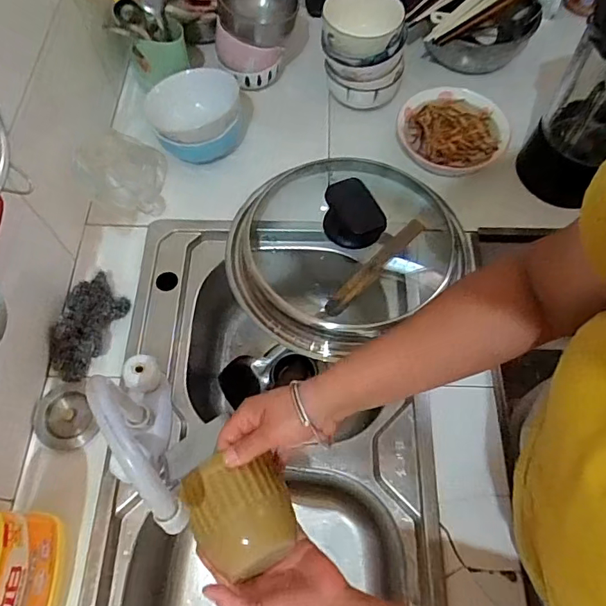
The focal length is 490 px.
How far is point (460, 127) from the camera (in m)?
0.766
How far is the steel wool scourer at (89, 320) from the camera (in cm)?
66.5
